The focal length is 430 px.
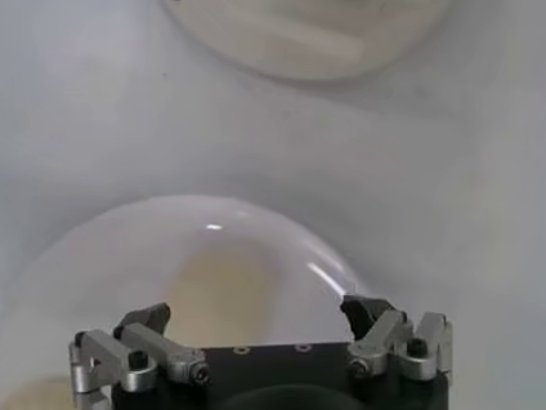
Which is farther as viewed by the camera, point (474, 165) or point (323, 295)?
point (474, 165)

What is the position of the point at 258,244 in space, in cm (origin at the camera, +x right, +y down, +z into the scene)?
(-1.2, 3.1, 33.3)

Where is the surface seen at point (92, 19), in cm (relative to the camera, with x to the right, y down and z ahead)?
(-15.3, -15.7, 34.7)

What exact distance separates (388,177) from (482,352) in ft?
0.556

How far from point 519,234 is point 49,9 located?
45.6 cm

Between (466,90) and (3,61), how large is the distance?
41.1 centimetres

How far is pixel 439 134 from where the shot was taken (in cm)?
40.3

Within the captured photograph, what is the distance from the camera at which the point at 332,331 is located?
33.9 centimetres

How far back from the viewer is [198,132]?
0.353 m

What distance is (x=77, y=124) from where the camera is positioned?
331 millimetres

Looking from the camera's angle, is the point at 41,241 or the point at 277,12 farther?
the point at 41,241

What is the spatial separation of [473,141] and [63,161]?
0.362 m

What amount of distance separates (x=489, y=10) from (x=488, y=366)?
0.336 m

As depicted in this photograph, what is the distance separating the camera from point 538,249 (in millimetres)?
405

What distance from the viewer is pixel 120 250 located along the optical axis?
0.310 m

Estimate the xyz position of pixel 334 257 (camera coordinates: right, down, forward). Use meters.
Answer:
(0.047, 0.041, 0.337)

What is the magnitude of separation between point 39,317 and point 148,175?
0.437ft

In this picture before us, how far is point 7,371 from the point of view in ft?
0.911

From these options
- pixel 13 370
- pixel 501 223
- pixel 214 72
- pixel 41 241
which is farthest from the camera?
pixel 501 223

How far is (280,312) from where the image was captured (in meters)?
0.335

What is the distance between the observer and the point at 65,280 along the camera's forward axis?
11.68 inches

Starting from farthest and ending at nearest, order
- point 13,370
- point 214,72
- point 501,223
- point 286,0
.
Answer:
1. point 501,223
2. point 214,72
3. point 13,370
4. point 286,0

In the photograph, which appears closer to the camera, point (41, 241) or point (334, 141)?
point (41, 241)
